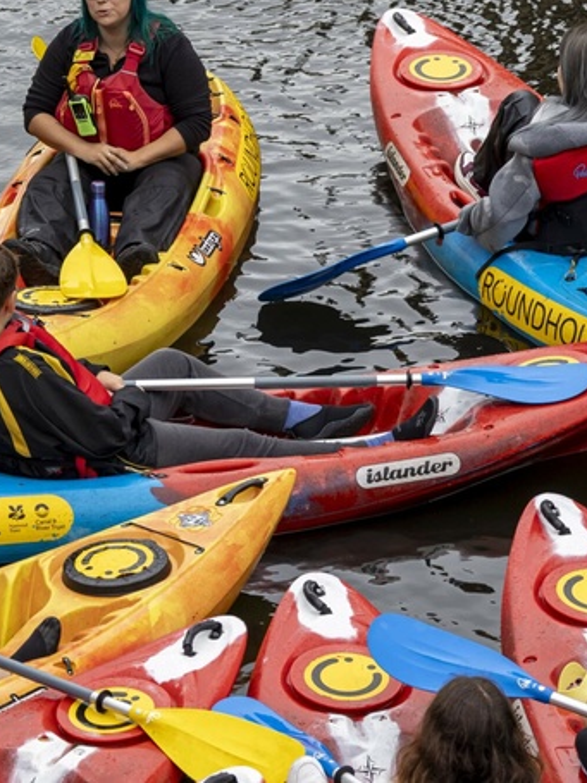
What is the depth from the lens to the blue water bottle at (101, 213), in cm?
1586.7
